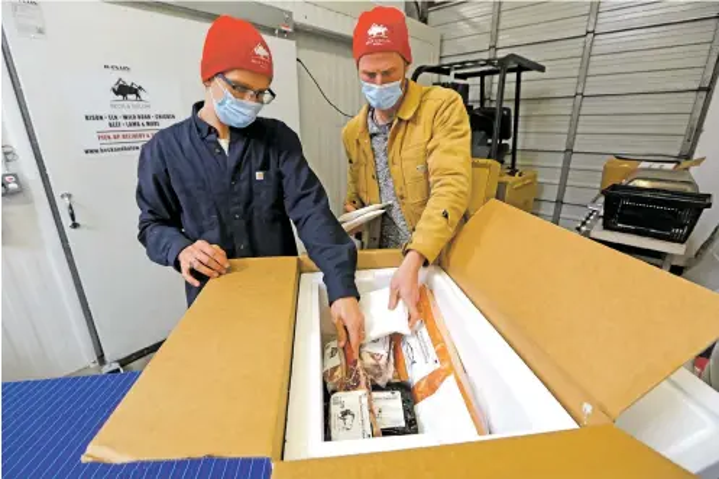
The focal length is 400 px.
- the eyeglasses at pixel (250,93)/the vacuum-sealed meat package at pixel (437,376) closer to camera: vacuum-sealed meat package
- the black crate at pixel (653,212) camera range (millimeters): 1699
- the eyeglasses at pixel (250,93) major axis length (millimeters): 146
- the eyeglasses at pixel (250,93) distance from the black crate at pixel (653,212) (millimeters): 1704
